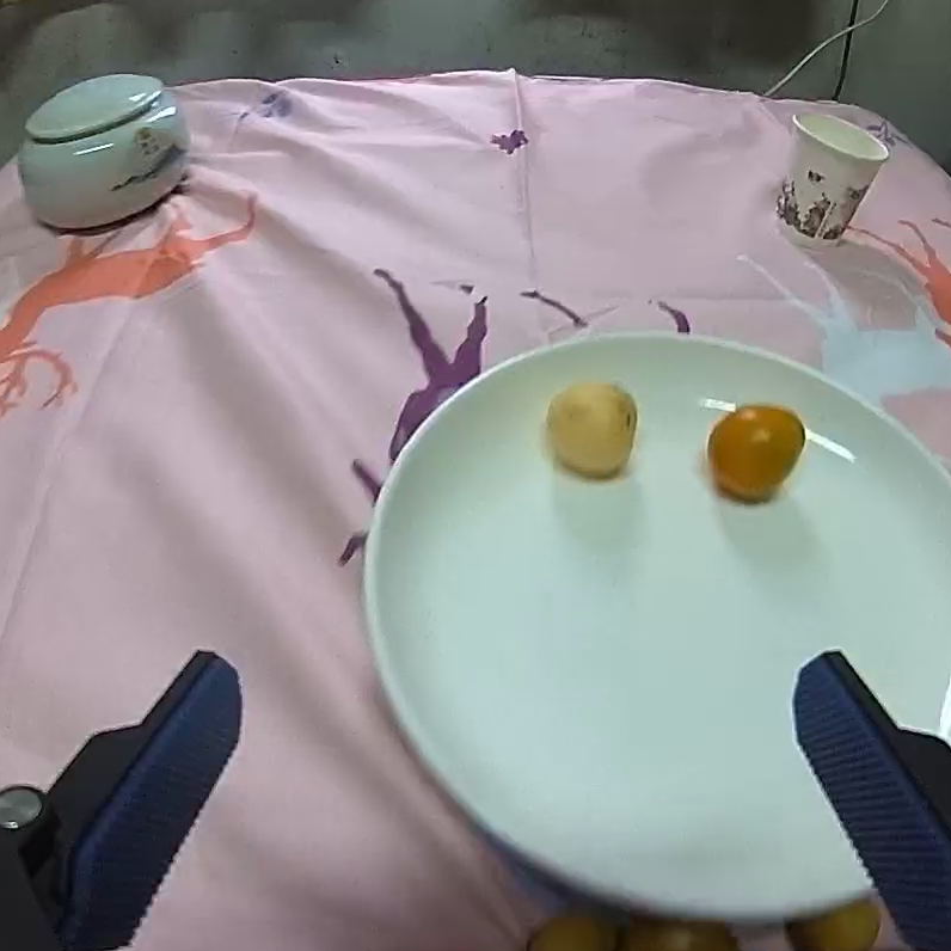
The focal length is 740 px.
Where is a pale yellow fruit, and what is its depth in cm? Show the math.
Pixel: (590, 419)
Edge pixels: (582, 476), (597, 382)
Size in pixels = √((597 − 582)² + (476 − 382)²) = 95 px
Actual size ≈ 4.0 cm
Depth = focal length × actual size ÷ size in pixels = 740 × 4.0 ÷ 95 = 31.2 cm
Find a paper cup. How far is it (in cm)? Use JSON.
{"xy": [836, 160], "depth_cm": 42.4}
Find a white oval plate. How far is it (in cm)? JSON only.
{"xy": [590, 656], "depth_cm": 25.8}
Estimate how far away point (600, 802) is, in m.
0.220
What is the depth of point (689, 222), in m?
0.485
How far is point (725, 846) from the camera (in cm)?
21.0
